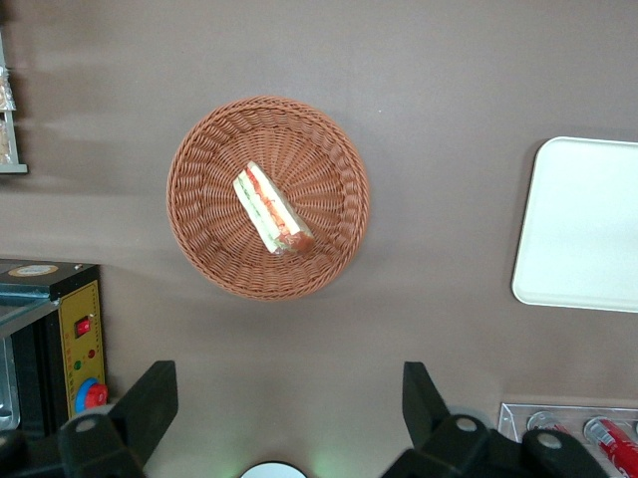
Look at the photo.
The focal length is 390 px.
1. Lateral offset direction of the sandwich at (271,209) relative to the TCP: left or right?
Left.
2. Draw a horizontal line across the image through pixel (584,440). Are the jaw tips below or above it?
Above.
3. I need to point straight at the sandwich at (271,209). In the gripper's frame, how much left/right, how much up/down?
Left 0.05 m, up 0.04 m.
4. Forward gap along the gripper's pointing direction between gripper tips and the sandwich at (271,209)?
About 0.36 m.
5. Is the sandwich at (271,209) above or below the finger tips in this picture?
Above.
